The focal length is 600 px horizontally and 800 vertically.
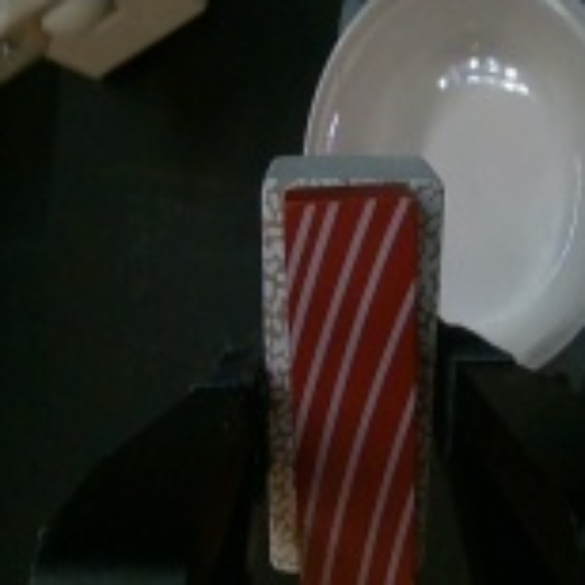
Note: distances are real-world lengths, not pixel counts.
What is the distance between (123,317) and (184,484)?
0.260 metres

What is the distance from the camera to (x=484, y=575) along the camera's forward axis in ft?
0.354

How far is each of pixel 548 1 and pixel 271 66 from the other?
137mm

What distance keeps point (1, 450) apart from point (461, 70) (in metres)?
0.308

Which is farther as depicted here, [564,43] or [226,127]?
[226,127]

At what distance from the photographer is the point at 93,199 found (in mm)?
337

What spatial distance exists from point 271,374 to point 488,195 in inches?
6.57

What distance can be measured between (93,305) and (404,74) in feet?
0.647

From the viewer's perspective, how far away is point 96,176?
0.336 metres

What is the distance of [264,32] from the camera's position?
297 millimetres

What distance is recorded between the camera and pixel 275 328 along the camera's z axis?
0.116 meters

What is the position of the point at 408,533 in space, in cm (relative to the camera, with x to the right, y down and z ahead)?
(2.3, 3.6, 11.8)

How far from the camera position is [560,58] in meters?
0.216

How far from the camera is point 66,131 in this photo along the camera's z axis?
343mm

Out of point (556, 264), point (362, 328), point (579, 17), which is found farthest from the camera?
point (556, 264)

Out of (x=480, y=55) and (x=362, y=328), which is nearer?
(x=362, y=328)

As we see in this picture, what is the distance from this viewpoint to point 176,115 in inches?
12.44

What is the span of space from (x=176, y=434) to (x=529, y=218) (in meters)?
0.197

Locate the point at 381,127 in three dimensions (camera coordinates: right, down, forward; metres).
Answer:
(0.039, -0.054, 0.258)

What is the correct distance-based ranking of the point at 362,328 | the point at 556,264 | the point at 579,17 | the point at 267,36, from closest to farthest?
the point at 362,328, the point at 579,17, the point at 556,264, the point at 267,36

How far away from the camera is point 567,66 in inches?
8.43

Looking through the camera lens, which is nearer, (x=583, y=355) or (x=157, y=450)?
(x=157, y=450)

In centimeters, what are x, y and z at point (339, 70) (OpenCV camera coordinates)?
(1.9, -6.5, 23.2)
